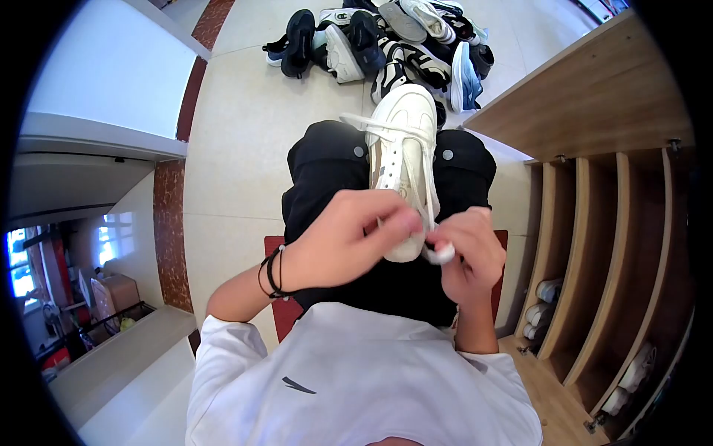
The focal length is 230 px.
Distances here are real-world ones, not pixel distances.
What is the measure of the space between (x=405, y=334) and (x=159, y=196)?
125.1cm

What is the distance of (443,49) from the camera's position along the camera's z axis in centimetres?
66.5

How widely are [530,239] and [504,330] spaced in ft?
1.51

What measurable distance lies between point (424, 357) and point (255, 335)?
25.2cm

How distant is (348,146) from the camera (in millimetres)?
283

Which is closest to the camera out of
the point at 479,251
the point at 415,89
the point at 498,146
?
the point at 479,251

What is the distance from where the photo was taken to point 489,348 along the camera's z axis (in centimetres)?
30.2

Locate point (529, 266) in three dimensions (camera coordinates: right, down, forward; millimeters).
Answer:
(780, 194, 812)

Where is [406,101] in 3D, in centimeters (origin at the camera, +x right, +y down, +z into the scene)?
(6.2, -15.6, 25.8)

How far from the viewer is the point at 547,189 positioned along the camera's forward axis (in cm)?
63.3

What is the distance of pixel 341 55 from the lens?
63.3 centimetres

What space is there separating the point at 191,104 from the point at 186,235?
0.62 m

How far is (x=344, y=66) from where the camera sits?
0.66 metres

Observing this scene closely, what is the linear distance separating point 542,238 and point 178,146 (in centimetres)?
157.5

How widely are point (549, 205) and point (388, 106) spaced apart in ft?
2.54

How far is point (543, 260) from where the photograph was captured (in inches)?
26.11

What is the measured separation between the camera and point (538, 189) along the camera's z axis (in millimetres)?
777

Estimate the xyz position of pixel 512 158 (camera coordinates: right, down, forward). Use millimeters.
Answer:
(652, -277, 775)

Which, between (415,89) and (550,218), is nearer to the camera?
(415,89)

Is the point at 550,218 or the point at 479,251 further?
the point at 550,218

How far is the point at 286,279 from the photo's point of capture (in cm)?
20.2

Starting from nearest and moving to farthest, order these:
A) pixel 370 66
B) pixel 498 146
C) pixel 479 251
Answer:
pixel 479 251 < pixel 370 66 < pixel 498 146

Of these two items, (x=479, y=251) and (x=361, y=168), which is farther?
(x=361, y=168)
